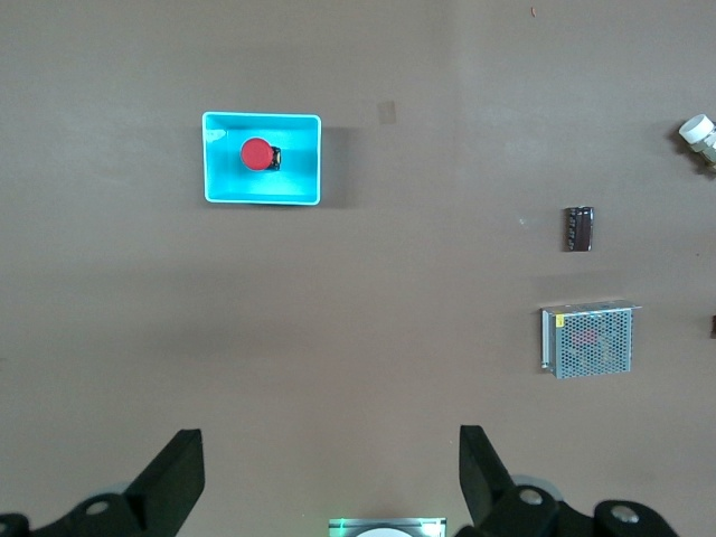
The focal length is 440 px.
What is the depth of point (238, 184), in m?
0.604
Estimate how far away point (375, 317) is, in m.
0.644
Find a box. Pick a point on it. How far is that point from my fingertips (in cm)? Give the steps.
Where the fingertips would meet: pixel (334, 437), depth ≈ 16.4 cm
Box: pixel (301, 185), depth ≈ 60.6 cm
Forward = object depth - fingertip depth = 60.6 - 16.4 = 44.2 cm
Right of the fingertips ≈ -7.3 cm
Down from the fingertips ≈ -18.5 cm
Straight-line distance = √(forward² + right² + down²) = √(44.2² + (-7.3)² + (-18.5)²) = 48.5 cm
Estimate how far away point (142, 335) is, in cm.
64.5
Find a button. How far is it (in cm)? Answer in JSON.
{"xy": [257, 153], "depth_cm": 52.2}
